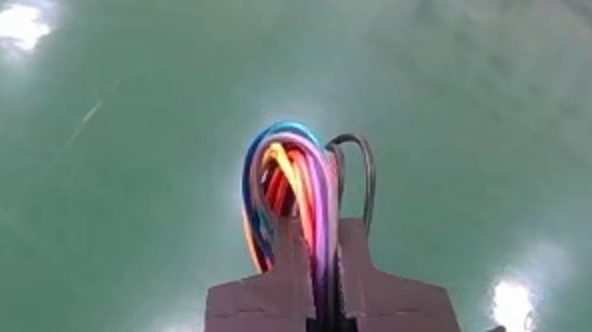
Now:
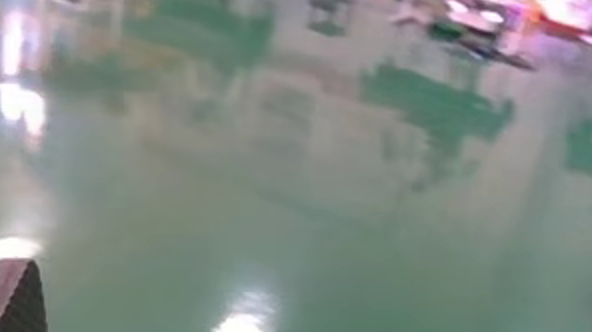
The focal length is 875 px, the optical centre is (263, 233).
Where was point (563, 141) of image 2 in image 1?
out of view
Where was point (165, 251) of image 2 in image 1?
out of view
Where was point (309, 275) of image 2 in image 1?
out of view
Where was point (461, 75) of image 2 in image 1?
out of view
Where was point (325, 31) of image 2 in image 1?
out of view
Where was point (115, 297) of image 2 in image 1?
out of view
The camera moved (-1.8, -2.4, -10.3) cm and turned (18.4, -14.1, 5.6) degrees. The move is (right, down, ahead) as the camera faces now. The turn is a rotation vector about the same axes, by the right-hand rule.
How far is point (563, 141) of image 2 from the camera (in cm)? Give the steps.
In image 1: out of view, so can't triangulate
Depth ≈ 457.0 cm
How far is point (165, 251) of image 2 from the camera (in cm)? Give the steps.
In image 1: out of view, so can't triangulate
Depth ≈ 254.6 cm
